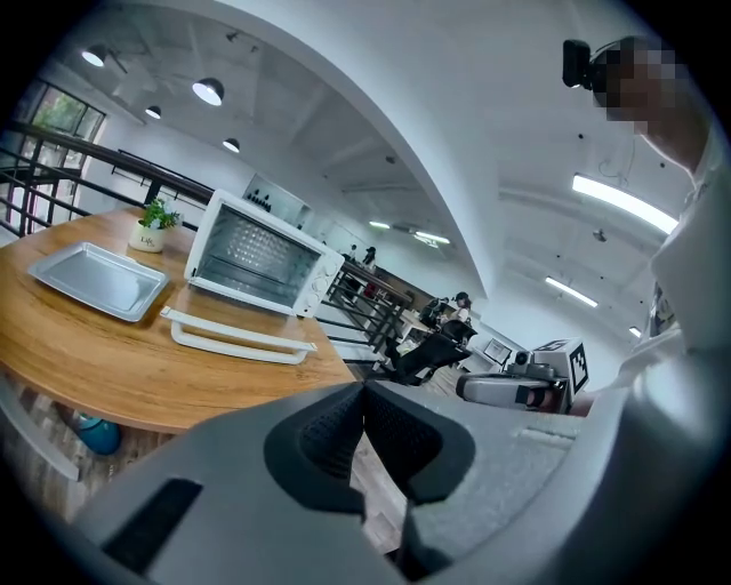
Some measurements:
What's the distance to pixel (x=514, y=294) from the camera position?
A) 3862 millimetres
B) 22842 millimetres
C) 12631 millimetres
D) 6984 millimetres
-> A
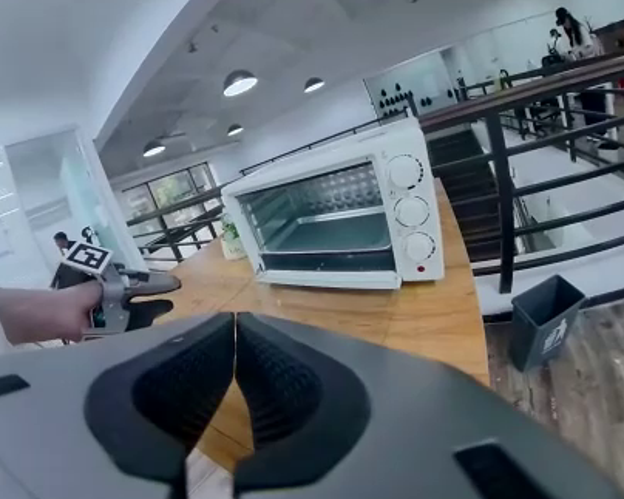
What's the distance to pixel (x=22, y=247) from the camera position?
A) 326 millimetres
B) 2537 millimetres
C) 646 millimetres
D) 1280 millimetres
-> D
